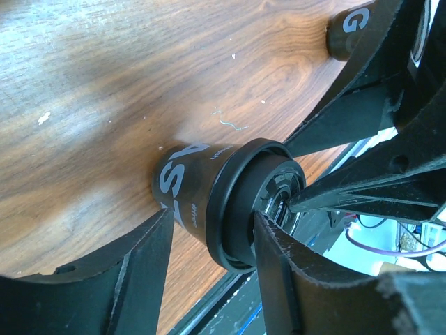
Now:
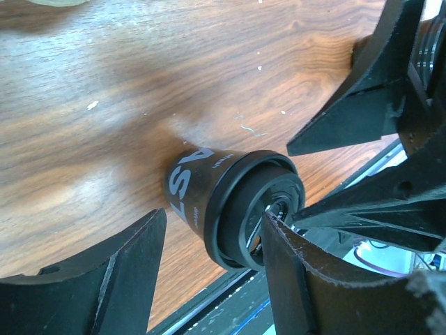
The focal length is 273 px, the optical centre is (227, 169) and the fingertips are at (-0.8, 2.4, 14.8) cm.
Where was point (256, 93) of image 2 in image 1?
[233, 84]
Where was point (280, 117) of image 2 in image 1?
[260, 107]
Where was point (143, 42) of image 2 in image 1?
[96, 38]
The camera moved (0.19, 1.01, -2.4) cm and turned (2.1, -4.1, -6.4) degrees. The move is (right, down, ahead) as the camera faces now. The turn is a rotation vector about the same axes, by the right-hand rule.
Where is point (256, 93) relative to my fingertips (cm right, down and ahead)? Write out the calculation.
In image 1: (233, 84)
Lens distortion: small
Corrected for the turn = (233, 84) rotated by (-2.1, 4.1, 6.4) degrees = (261, 97)
Shift in x = 261 − 256 = 5 px, too small to triangulate
Depth ≈ 29.6 cm
Right of the camera = (x − centre x) × depth ÷ focal length = (256 − 227) × 29.6 ÷ 273 = 3.1 cm
Down from the camera = (y − centre y) × depth ÷ focal length = (93 − 169) × 29.6 ÷ 273 = -8.2 cm
Offset = (right, down, depth) − fingertips = (3.1, -8.2, 29.6) − (-0.8, 2.4, 14.8) = (3.9, -10.6, 14.8) cm
Between the fingers? no
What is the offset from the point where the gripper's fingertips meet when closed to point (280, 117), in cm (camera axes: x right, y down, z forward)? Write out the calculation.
In image 1: (260, 107)
Lens distortion: small
Corrected for the turn = (260, 107) rotated by (-2.1, 4.1, 6.4) degrees = (286, 122)
Shift in x = 286 − 280 = 6 px, too small to triangulate
Depth ≈ 32.9 cm
Right of the camera = (x − centre x) × depth ÷ focal length = (280 − 227) × 32.9 ÷ 273 = 6.4 cm
Down from the camera = (y − centre y) × depth ÷ focal length = (117 − 169) × 32.9 ÷ 273 = -6.3 cm
Offset = (right, down, depth) − fingertips = (6.4, -6.3, 32.9) − (-0.8, 2.4, 14.8) = (7.2, -8.7, 18.1) cm
Between the fingers? no
